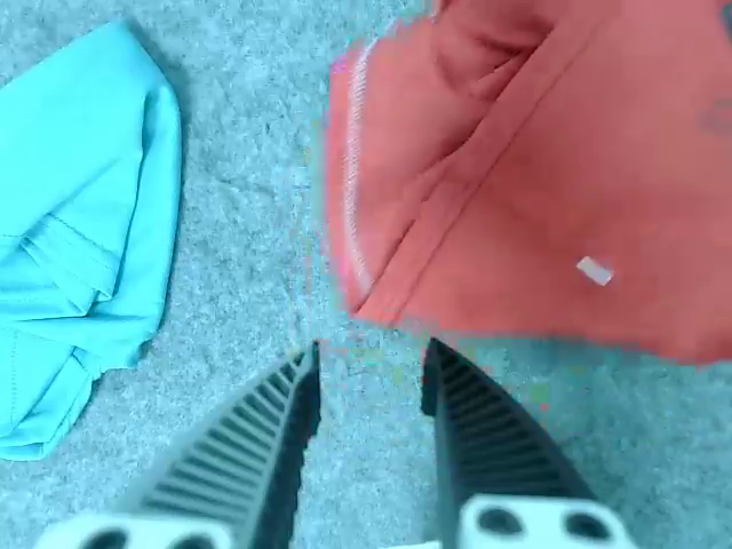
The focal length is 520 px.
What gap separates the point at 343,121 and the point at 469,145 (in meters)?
0.057

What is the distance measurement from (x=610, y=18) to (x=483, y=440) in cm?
19.9

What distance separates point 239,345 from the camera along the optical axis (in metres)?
0.252

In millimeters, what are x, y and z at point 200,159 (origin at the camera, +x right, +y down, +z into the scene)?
(-73, -52, 245)

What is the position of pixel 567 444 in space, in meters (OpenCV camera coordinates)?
(0.097, 0.080, 0.240)

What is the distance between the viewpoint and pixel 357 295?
242mm

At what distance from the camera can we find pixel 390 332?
241 millimetres

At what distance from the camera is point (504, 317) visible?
235 millimetres

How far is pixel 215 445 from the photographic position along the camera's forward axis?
0.309 ft

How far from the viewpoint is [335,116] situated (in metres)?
0.236

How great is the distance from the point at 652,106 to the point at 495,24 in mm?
74

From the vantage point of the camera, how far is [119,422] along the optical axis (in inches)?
10.18

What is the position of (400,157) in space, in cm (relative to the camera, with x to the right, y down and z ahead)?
(2.0, -5.1, 23.5)

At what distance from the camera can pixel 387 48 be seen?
23.1cm

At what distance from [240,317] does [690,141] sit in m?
0.212

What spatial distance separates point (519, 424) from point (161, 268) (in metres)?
0.192

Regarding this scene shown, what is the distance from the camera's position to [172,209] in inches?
9.54

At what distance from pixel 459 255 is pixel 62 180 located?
0.595ft
